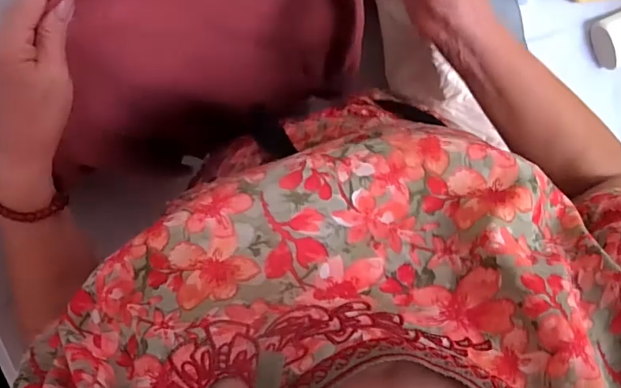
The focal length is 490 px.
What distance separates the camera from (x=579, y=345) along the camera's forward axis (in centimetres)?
16.4

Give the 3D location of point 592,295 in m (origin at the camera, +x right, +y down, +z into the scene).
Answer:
(0.130, 0.052, 0.195)

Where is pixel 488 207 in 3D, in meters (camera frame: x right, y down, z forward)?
(0.083, 0.008, 0.217)

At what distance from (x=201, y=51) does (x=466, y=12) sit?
0.284 metres

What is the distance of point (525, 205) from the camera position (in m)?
0.216

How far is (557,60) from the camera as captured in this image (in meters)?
0.618

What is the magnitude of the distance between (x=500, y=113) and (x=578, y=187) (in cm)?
8.8

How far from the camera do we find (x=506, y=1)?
23.55 inches

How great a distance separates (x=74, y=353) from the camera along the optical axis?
208 millimetres

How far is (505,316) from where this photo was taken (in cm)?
19.1

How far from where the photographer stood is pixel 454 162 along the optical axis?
0.763 feet

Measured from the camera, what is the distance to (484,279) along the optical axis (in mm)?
203

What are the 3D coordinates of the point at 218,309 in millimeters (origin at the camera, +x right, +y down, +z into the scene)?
(-43, 57, 229)

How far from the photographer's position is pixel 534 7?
0.596 meters

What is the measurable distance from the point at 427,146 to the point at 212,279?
0.125 m
